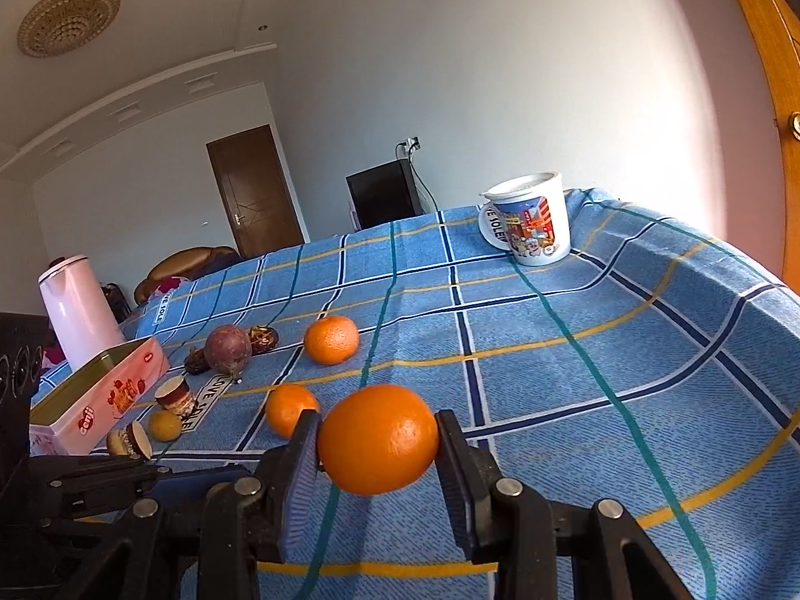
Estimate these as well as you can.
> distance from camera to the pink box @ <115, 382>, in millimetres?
309 millimetres.
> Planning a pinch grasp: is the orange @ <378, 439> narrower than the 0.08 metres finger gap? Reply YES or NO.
YES.
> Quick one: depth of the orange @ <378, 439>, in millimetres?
98 millimetres.
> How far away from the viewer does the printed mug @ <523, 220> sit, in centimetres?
35.2 centimetres.
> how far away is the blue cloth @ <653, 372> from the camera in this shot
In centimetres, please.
15.9 centimetres.
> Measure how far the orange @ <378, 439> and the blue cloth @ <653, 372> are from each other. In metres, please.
0.177 metres.
